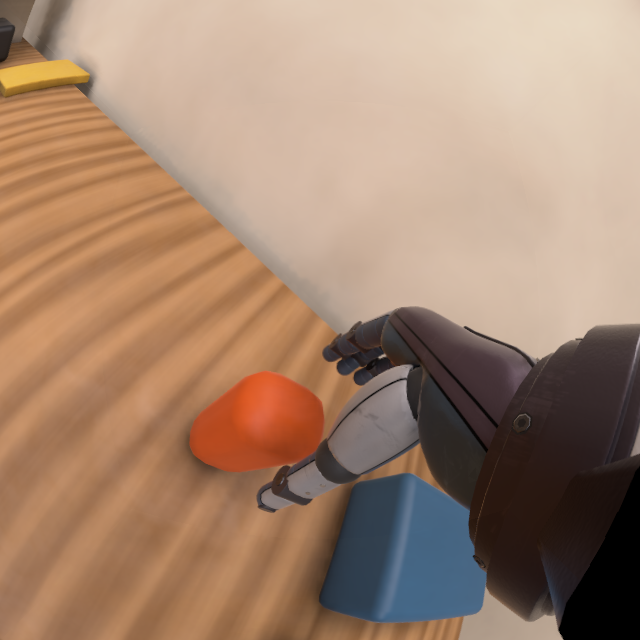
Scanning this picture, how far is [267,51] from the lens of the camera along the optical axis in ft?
0.84

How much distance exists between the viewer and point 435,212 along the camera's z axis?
0.33 m

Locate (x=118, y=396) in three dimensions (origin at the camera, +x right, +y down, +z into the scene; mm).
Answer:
(-169, 64, 185)

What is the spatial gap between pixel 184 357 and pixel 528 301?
46.7 cm

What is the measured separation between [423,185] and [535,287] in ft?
0.75

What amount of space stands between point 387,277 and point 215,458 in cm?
33.6

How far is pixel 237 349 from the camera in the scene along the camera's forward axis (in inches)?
11.57

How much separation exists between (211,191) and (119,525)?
1.540 feet

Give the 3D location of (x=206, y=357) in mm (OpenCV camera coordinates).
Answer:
(-114, 38, 264)

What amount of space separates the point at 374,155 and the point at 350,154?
0.105 feet

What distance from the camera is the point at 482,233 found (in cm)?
32.2

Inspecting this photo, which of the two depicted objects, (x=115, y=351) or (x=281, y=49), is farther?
(x=281, y=49)

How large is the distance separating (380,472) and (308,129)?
47.4cm

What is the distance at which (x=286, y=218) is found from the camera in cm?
40.5

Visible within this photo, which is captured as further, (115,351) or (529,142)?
(529,142)

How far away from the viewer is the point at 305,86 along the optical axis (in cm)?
28.1

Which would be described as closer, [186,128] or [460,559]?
[460,559]

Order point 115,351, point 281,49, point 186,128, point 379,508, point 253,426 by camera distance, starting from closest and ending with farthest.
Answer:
point 253,426 < point 115,351 < point 379,508 < point 281,49 < point 186,128

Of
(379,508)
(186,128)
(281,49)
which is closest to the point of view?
(379,508)

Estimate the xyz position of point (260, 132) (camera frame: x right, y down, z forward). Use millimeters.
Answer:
(-87, -273, 336)

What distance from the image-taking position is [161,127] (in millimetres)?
363

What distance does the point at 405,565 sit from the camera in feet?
0.55

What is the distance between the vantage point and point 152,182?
1.060ft
